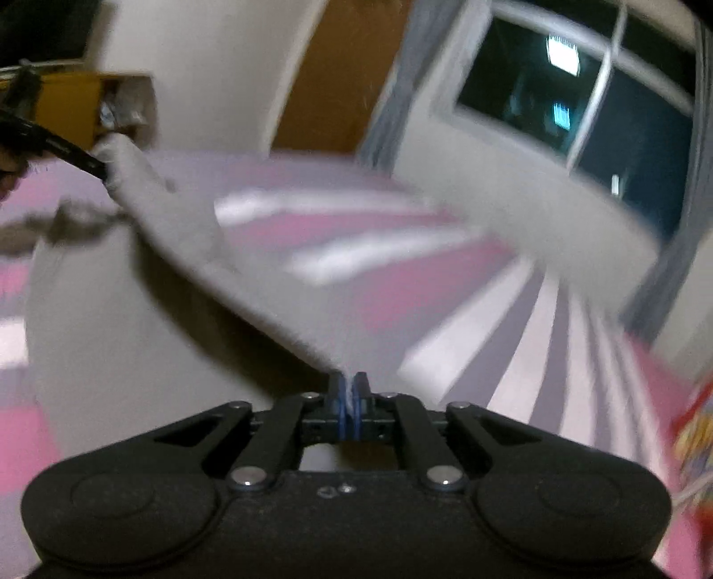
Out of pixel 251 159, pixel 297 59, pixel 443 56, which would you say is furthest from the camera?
pixel 297 59

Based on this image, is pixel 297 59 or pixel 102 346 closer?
pixel 102 346

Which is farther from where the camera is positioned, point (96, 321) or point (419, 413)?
point (96, 321)

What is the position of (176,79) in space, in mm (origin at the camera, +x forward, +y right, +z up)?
(1545, -1118, 1446)

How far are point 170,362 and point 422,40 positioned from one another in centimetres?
205.8

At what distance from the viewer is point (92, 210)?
1.161 feet

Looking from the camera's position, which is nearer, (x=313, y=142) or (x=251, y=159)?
(x=251, y=159)

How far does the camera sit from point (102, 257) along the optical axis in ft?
0.966

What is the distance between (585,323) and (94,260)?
3.555 ft

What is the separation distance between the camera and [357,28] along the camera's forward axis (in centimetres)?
173.7

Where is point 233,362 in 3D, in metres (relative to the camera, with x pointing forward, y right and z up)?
(0.259, -0.096, -0.048)

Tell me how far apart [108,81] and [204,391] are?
185.1 centimetres

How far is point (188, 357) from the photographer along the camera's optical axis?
0.248 meters

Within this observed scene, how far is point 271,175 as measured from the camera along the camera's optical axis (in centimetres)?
74.7

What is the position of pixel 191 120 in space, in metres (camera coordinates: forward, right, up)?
(1.853, -1.108, 1.283)

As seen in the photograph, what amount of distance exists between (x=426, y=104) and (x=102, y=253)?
1.969 metres

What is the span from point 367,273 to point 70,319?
1.314 ft

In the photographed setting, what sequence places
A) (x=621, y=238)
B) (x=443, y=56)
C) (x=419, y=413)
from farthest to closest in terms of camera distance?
(x=443, y=56) > (x=621, y=238) > (x=419, y=413)

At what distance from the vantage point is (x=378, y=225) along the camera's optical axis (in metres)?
0.715

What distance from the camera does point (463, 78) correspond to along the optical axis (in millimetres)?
1566

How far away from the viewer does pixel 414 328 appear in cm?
41.9

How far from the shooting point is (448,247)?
789 mm

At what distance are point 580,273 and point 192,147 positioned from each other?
2639 mm
